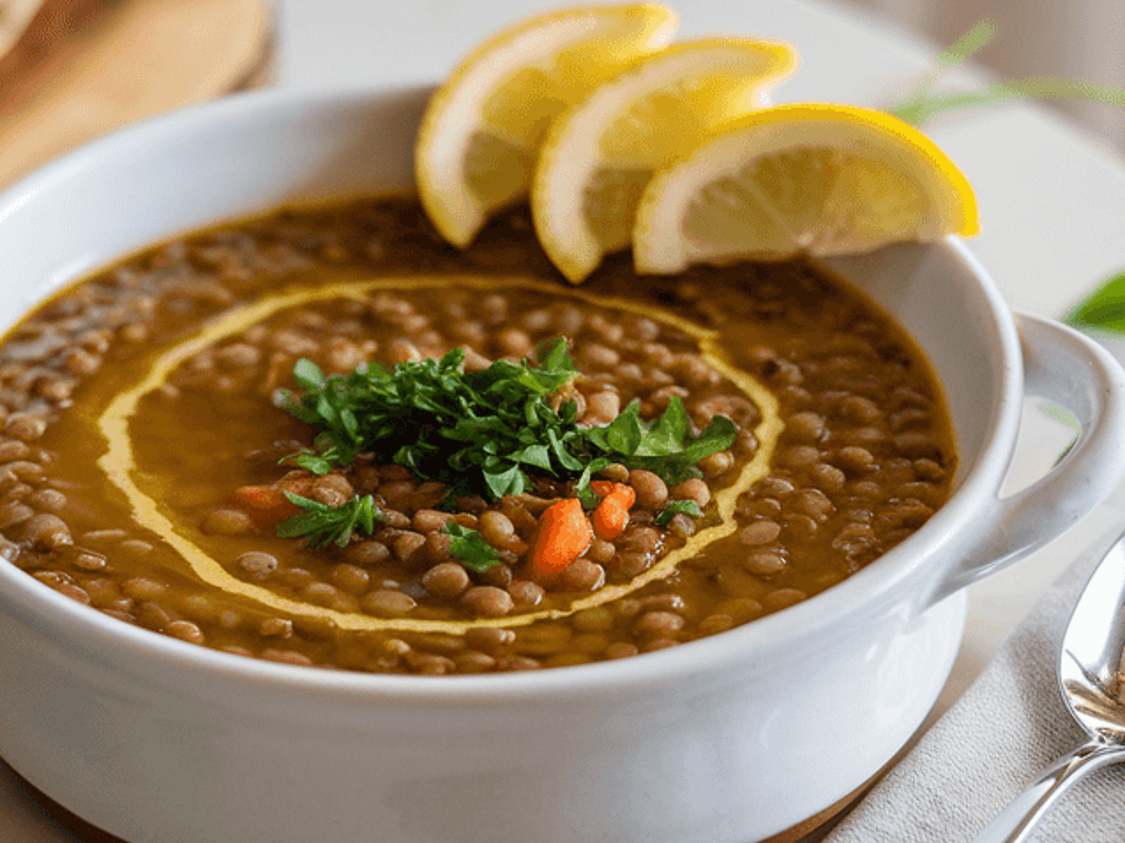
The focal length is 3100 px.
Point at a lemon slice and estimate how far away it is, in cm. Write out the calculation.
Pixel: (800, 191)
Edges: (636, 212), (959, 172)
Size in the image = sqrt((959 - 636)^2 + (212 - 172)^2) = 325 px
Real size: about 5.6 cm
Distance = focal length * real size / size in the image = 3100 * 5.6 / 325 = 53.4 cm
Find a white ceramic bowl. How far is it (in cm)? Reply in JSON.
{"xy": [408, 741], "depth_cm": 41.4}
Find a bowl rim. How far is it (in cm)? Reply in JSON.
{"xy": [341, 681], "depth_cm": 41.2}
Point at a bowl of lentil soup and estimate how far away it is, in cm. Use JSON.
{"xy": [422, 524], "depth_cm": 47.1}
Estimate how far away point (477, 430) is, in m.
0.48
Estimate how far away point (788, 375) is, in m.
0.52
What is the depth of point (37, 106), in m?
0.66
